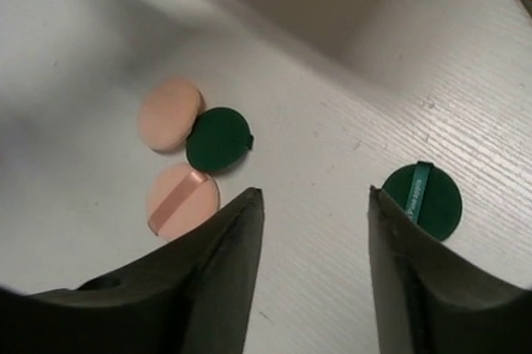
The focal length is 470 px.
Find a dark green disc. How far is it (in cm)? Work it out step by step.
Pixel: (219, 143)
Endpoints: (186, 154), (247, 124)
Apparent span = √((247 − 186)² + (154 − 124)²) = 68 px
True span ≈ 5.2 cm
Depth = focal length × true span / apparent span = 470 × 5.2 / 68 = 35.9 cm
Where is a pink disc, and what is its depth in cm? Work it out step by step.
Pixel: (184, 197)
Endpoints: (148, 226), (208, 175)
Apparent span = √((208 − 148)² + (226 − 175)²) = 79 px
True span ≈ 6.0 cm
Depth = focal length × true span / apparent span = 470 × 6.0 / 79 = 35.7 cm
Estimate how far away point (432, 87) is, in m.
0.312
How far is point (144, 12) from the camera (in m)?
0.407
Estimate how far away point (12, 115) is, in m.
0.430
